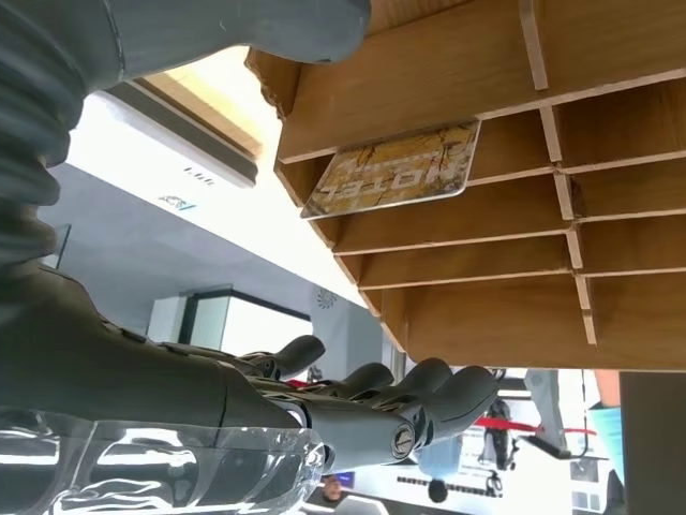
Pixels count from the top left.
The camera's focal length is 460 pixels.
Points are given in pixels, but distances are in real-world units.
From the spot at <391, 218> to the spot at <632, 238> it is ten centimetres.
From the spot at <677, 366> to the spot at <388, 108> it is sixteen centimetres.
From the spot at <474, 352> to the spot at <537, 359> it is three centimetres.
